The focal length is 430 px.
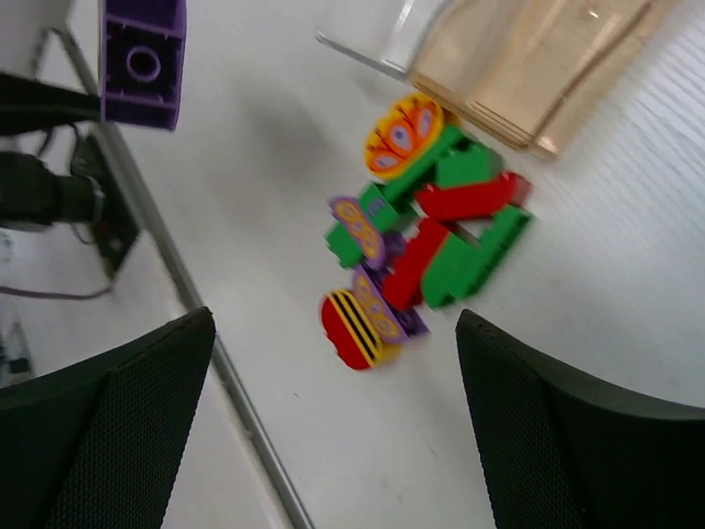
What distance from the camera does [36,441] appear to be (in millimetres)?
67

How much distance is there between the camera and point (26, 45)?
682mm

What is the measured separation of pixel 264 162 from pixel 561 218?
0.862 ft

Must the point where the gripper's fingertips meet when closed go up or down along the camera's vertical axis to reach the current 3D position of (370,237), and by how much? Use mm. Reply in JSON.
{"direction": "up", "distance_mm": 40}

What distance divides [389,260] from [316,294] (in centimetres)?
9.7

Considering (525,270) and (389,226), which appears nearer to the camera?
(525,270)

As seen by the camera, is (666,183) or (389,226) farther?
(389,226)

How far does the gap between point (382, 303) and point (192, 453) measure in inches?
13.48

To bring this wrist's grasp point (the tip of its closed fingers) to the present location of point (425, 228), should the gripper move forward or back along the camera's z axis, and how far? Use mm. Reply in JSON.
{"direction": "forward", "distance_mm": 126}

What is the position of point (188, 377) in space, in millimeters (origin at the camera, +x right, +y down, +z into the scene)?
(-49, 32, 128)

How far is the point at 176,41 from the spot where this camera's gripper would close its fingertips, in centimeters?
14.0

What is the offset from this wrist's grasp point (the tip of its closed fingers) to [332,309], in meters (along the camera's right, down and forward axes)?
(-0.009, 0.012, 0.174)

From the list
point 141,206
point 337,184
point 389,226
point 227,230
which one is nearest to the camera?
point 389,226

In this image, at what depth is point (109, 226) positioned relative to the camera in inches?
22.72

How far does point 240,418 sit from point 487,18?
410 millimetres

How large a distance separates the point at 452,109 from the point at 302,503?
358 mm

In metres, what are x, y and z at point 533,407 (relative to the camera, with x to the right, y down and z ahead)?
(0.037, 0.028, 0.087)

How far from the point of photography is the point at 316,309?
37.4 centimetres

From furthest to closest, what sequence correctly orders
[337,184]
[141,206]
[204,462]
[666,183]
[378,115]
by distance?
[141,206] → [204,462] → [337,184] → [378,115] → [666,183]

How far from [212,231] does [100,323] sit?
0.960ft

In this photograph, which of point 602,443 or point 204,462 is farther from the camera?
point 204,462

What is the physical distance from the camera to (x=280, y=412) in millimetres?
408

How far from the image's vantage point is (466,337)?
0.137 meters

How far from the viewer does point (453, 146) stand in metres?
0.264

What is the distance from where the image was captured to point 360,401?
0.351m

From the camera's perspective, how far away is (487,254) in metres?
0.252

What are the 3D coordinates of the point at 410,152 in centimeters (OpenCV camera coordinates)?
(3.7, -7.6, 27.8)
